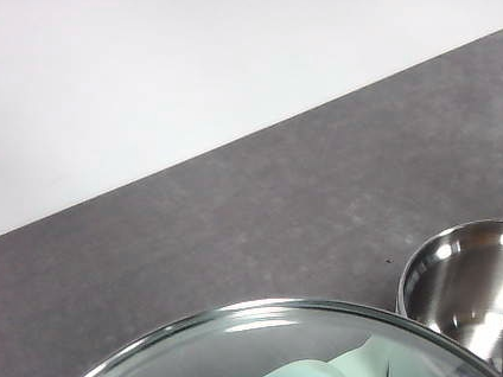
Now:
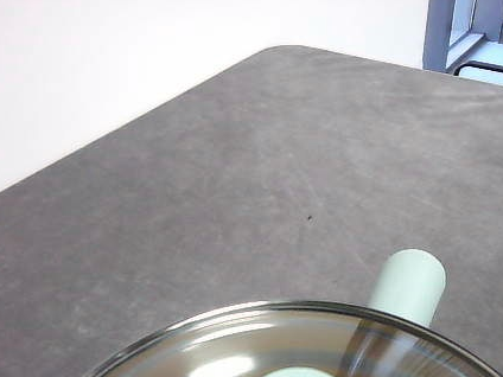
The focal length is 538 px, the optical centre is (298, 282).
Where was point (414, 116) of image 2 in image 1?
out of view
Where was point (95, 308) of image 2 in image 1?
[364, 207]
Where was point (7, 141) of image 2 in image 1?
[313, 78]
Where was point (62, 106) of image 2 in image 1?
[353, 57]
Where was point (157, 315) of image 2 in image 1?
[404, 220]
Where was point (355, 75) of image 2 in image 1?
out of view
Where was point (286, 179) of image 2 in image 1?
out of view
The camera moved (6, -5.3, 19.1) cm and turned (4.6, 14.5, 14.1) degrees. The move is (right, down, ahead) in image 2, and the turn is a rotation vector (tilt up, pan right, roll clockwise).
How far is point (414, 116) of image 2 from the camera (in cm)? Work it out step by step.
Match in image 1: out of view, so can't triangulate
Depth by eye ~ 63.4 cm
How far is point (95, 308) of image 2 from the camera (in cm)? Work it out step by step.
Match in image 1: (364, 207)
Lens distortion: small
Without the rotation = (364, 207) rotated by (-4.6, -14.5, -14.1) degrees = (213, 253)
Parallax in x = 213 - 95 = 118 px
Pixels from centre = 213 - 298 = -85 px
Depth = (focal length * move right - pixels from centre * move ahead) / parallax = (538 * 6 - (-85) * 19.1) / 118 = (3228 - (-1623.5)) / 118 = 4851.5 / 118 = 41.1 cm
